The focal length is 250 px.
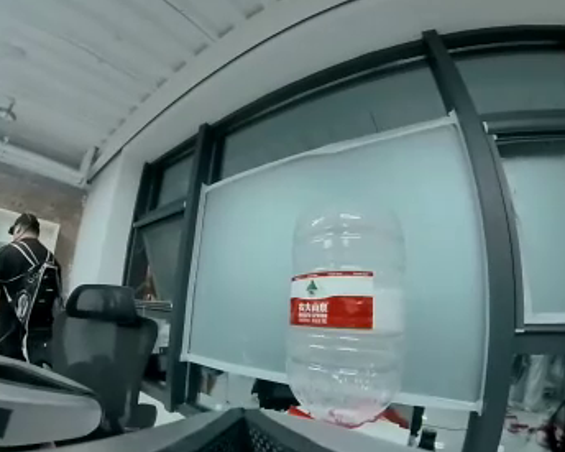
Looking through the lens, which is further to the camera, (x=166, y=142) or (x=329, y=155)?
(x=166, y=142)

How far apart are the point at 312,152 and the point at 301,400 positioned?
124.4cm

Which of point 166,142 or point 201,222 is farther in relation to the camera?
point 166,142

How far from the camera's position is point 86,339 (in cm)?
81.1

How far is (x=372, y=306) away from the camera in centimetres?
38.6

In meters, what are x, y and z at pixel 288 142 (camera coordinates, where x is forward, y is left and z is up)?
(1.619, -0.042, 0.533)

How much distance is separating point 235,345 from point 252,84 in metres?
1.684

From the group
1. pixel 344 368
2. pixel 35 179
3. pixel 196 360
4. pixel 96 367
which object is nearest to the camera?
pixel 344 368

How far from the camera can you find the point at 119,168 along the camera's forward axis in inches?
84.31

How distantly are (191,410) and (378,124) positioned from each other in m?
2.000

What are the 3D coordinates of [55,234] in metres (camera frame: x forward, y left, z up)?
(2.080, 2.444, 0.056)

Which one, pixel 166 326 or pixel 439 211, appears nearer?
pixel 439 211

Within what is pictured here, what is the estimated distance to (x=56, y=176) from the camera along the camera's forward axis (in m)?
2.254

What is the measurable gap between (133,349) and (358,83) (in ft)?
6.255

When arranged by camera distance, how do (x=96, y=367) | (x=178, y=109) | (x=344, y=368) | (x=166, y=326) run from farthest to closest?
(x=178, y=109), (x=166, y=326), (x=96, y=367), (x=344, y=368)

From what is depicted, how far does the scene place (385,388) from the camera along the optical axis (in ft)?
1.157

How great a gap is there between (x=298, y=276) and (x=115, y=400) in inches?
38.73

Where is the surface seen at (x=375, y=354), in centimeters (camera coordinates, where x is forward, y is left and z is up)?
(36.3, -15.9, -20.1)

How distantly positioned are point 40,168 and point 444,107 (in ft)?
11.555

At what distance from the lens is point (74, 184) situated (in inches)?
97.52

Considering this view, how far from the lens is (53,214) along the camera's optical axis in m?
2.213

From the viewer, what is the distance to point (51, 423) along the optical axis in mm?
70

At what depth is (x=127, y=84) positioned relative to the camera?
1.791 m
